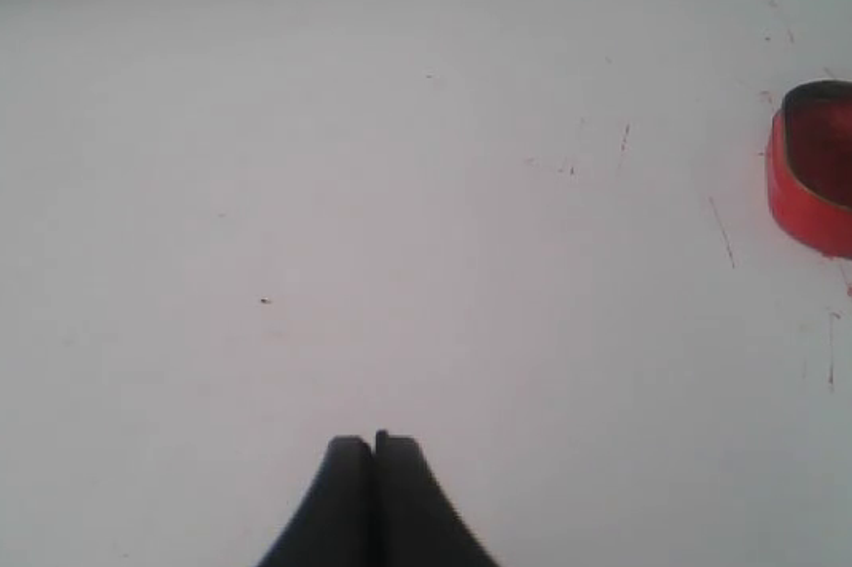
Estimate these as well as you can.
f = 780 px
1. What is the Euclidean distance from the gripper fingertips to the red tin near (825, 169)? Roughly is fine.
0.28 metres
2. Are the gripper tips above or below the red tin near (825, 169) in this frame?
below
